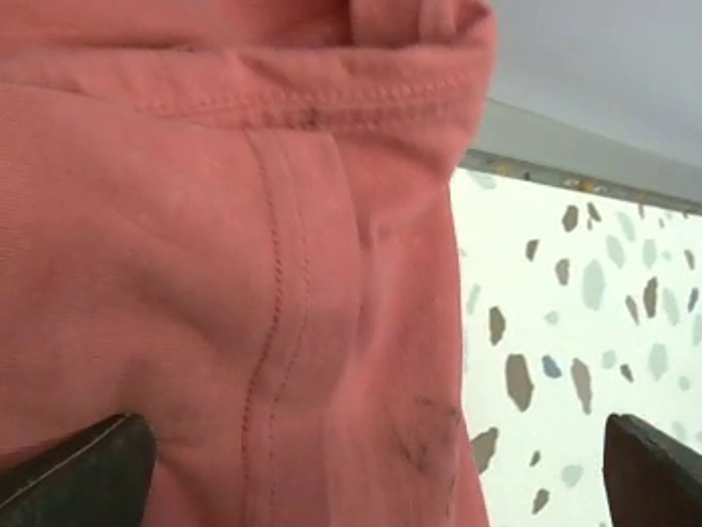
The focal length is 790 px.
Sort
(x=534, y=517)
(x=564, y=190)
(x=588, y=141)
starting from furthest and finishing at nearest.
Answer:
(x=588, y=141)
(x=564, y=190)
(x=534, y=517)

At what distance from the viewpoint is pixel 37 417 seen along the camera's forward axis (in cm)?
12.9

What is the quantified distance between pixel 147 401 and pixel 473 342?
4.66 inches

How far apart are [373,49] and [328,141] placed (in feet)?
0.076

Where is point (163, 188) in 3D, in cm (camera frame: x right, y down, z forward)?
(-3.3, -1.3, 14.3)

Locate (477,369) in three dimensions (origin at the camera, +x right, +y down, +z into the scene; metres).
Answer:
(0.038, 0.032, 0.234)

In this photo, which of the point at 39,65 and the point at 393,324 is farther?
the point at 393,324

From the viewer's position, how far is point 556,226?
28.0 cm

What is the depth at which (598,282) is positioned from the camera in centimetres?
29.6

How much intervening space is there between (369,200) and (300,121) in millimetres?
23

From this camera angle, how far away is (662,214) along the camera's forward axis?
0.348 metres

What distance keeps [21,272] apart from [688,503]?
4.14 inches

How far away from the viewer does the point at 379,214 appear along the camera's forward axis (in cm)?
17.8

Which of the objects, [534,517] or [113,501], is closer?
[113,501]

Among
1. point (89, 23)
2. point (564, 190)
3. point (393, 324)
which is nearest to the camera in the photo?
point (89, 23)

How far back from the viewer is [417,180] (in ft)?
0.604

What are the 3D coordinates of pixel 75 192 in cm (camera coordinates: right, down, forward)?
(-4.5, -1.2, 13.4)

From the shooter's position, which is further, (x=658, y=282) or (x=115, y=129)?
(x=658, y=282)

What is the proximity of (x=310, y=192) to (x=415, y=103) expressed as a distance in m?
0.034

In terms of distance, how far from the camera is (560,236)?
0.279 m

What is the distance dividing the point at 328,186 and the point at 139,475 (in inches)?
2.68

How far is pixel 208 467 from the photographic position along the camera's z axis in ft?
0.478

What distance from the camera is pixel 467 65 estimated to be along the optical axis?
0.590ft
